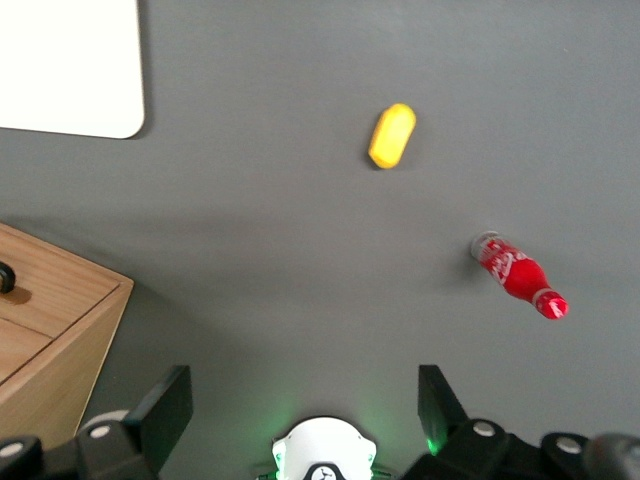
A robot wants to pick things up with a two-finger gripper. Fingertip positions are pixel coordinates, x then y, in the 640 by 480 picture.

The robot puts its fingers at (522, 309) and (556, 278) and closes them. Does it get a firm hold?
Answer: Yes

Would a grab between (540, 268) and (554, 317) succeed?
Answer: Yes

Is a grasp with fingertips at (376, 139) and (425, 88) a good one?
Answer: No

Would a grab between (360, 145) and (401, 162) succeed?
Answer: Yes

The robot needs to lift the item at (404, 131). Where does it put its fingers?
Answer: [[368, 127], [408, 143]]

